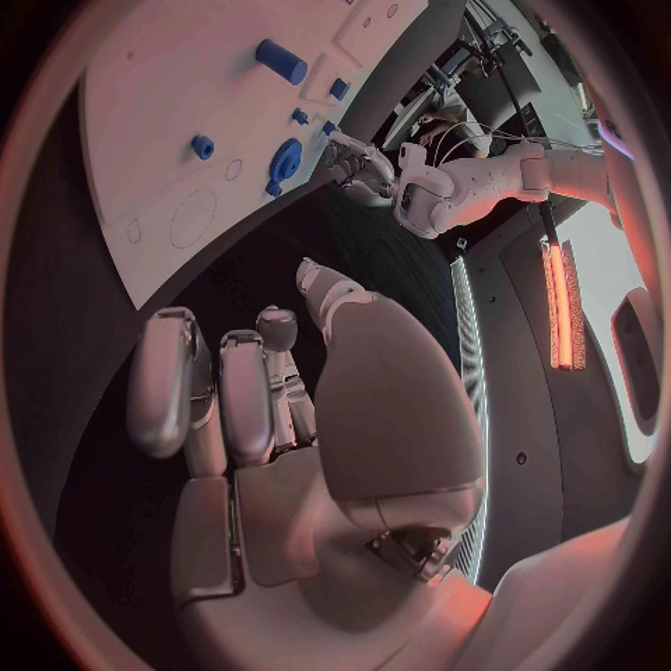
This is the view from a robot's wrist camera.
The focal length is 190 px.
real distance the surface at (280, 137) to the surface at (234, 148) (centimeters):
8.0
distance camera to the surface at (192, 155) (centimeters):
9.3
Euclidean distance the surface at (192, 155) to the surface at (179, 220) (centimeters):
6.5
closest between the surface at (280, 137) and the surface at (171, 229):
surface at (171, 229)
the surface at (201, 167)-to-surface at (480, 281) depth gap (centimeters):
169.4
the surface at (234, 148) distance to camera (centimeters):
13.8
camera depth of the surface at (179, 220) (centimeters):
13.6
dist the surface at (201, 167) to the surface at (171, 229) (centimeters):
5.7
